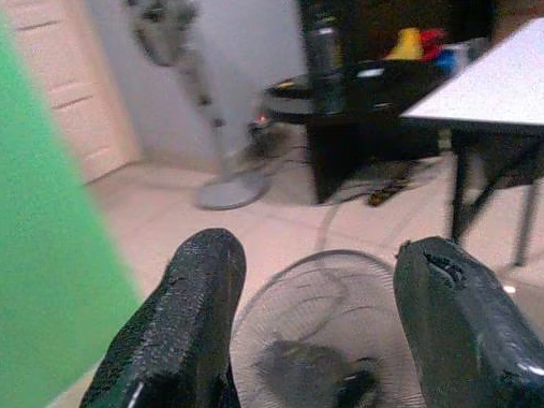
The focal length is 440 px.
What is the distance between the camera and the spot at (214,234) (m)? Along the camera's viewing axis, the spot at (214,234) is 0.097 m out.
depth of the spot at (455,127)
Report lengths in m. The spot at (455,127) appears at a camera distance of 0.589 m.
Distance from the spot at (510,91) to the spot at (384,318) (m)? Measured in 3D, the distance from the spot at (384,318) to the spot at (510,91) is 0.392 m.
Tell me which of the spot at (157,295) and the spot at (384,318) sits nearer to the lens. Between the spot at (157,295) and the spot at (384,318), the one that comes first in depth is the spot at (157,295).
